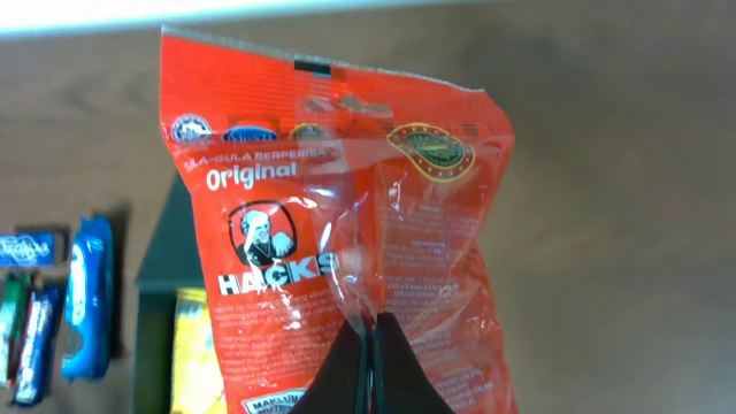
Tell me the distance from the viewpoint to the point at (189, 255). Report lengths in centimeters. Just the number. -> 38.2
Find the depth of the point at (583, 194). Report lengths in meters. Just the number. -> 0.427
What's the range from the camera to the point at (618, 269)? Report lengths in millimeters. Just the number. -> 413
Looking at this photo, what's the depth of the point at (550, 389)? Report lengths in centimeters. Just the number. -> 40.0
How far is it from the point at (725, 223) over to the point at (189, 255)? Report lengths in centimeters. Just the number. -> 58.2
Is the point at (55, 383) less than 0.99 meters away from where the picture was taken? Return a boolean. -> True
